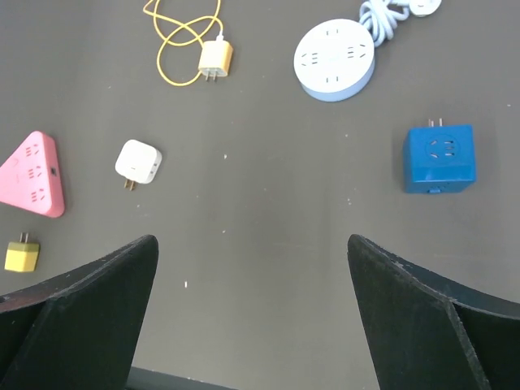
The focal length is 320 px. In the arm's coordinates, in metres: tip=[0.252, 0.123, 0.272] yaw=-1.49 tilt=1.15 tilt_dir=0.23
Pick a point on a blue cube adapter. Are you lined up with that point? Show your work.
Blue cube adapter: pixel (439, 158)
Where the gripper would land if lowered vertically: (319, 265)
Gap right in the picture ≈ 0.131 m
Gap up in the picture ≈ 0.100 m
Picture right, in the arm's axes = (cos(yaw), sin(yaw)) = (cos(-1.49), sin(-1.49)) = (0.081, -0.997)
Picture up, in the arm's axes = (-sin(yaw), cos(yaw)) = (0.997, 0.081)
Move = gap right · picture right + gap up · picture up = 0.131 · (0.081, -0.997) + 0.100 · (0.997, 0.081) = (0.110, -0.123) m
Goal = tip + move = (0.252, 0.123) + (0.110, -0.123) = (0.362, 0.000) m
Distance to move = √(0.110² + (-0.123)²) = 0.165 m
Lined up (within 0.02 m)? 0.165 ≥ 0.02, so no
